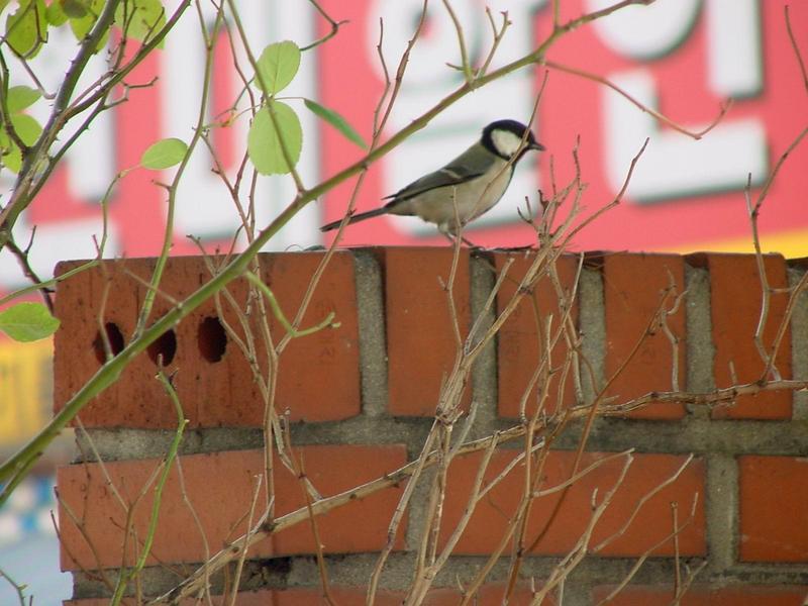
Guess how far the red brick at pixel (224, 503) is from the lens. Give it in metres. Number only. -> 1.006
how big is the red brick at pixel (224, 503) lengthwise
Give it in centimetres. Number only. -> 18.8
